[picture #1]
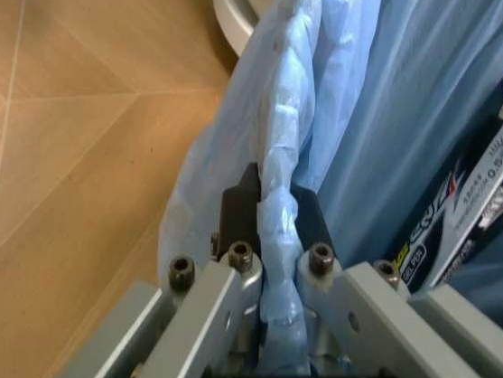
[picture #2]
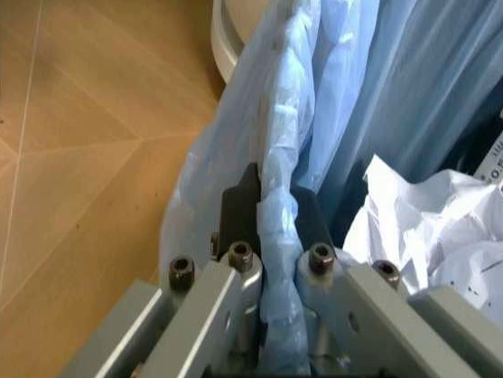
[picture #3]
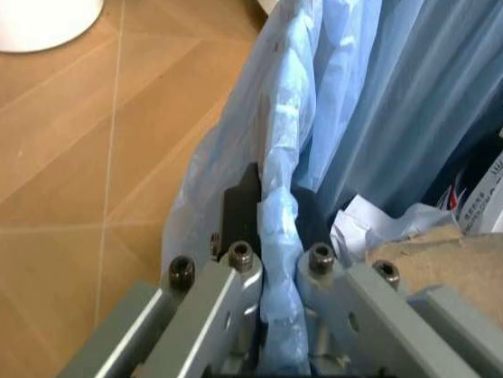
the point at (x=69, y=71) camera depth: 0.584 m.
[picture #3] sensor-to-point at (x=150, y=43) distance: 0.674 m.
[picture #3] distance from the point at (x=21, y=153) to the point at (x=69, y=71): 0.171 m.
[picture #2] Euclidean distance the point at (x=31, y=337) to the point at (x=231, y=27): 0.460 m.
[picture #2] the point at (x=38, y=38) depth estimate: 0.557 m.
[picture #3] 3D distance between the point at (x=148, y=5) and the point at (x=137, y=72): 0.200 m.
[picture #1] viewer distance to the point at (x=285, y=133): 0.094 m.
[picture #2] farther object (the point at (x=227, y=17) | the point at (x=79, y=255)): The point at (x=227, y=17).
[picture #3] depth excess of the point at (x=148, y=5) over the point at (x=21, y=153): 0.249 m.
